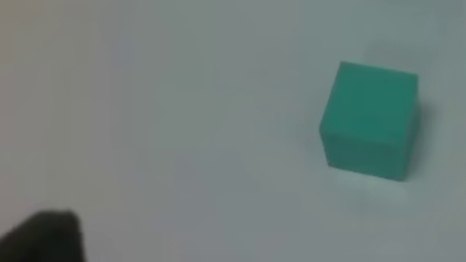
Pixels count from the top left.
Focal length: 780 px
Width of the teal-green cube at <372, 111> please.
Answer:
~4 cm
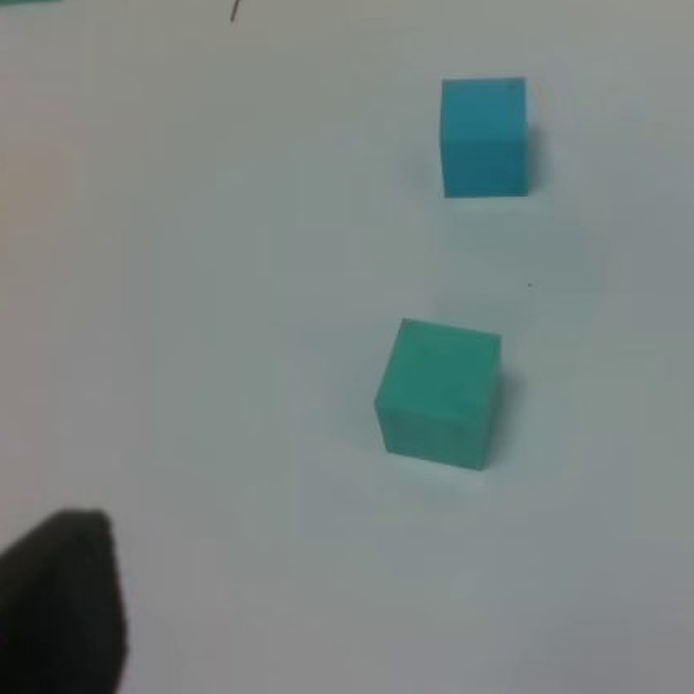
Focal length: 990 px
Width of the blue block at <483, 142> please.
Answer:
~4 cm
